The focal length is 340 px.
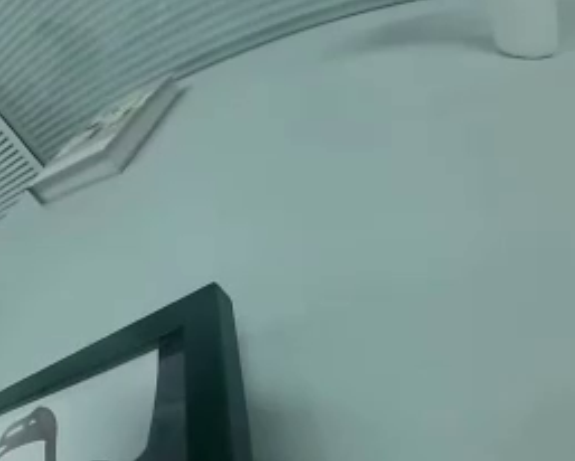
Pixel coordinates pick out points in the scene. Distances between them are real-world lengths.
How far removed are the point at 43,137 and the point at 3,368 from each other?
791 mm

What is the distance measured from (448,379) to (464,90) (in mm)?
244

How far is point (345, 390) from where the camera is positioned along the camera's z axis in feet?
0.401

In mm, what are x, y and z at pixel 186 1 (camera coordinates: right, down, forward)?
(-158, -437, 579)

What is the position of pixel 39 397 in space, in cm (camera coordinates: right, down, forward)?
(-11.0, 7.4, 11.2)

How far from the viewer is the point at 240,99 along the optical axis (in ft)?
1.367

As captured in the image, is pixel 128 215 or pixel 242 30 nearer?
pixel 128 215

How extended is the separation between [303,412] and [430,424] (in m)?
0.046

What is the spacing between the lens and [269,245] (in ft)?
0.648

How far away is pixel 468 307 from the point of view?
0.449 ft

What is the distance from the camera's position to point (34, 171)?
799 millimetres

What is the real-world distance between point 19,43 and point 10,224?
0.474 metres

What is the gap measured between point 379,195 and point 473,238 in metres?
0.058

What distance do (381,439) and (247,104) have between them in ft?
1.222

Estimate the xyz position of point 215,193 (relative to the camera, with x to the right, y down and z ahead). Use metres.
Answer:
(-0.054, -0.029, 0.261)

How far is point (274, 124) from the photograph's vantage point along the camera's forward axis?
32.6 cm

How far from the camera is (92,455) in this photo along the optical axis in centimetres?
9.2

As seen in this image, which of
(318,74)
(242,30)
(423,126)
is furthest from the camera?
(242,30)

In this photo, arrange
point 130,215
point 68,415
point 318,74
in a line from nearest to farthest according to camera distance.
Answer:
point 68,415 → point 130,215 → point 318,74

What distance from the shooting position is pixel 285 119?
32.7 cm

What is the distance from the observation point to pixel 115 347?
119 mm

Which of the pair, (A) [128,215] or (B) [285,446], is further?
(A) [128,215]

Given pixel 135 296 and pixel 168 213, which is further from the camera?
pixel 168 213
